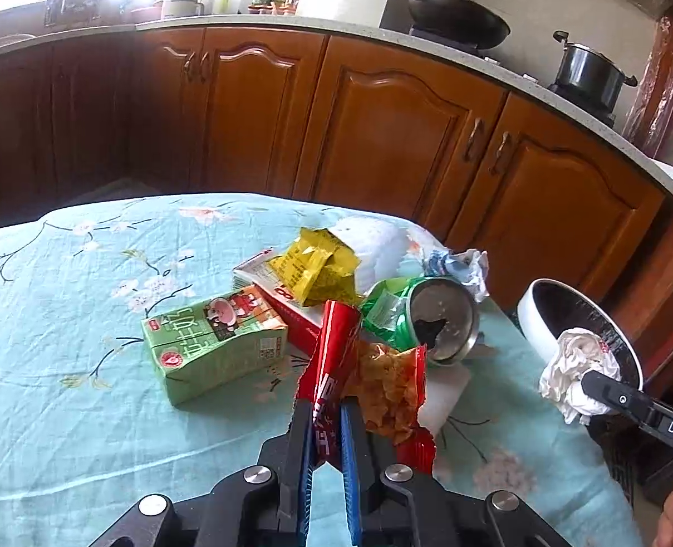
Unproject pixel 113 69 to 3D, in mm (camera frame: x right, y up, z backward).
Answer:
(-804, 794, -949)

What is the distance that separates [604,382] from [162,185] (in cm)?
148.3

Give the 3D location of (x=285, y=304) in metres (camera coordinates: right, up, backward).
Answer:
(-0.036, -0.021, -0.244)

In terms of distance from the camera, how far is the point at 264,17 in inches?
31.66

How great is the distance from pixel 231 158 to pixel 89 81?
0.66 metres

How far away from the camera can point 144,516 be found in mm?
54

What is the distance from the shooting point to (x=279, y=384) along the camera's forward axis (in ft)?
0.74

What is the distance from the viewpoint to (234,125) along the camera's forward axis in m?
1.02

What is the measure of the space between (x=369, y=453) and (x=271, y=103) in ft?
3.38

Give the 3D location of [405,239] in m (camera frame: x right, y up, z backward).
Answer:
(0.064, 0.032, -0.321)

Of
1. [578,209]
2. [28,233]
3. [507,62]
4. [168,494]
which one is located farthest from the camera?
[507,62]

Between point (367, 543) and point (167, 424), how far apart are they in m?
0.17

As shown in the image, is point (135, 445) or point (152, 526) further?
point (135, 445)

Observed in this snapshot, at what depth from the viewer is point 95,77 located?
90.0 cm

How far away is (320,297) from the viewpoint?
0.825 ft

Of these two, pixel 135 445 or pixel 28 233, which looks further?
pixel 28 233

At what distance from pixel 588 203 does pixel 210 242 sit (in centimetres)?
80.8

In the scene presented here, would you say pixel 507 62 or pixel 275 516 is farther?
pixel 507 62

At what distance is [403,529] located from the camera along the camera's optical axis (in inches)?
2.36

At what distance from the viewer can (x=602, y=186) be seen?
0.63 m

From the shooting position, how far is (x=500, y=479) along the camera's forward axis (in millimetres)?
203

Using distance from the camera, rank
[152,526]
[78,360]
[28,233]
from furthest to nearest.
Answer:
[28,233]
[78,360]
[152,526]

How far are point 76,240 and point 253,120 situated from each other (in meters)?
0.81
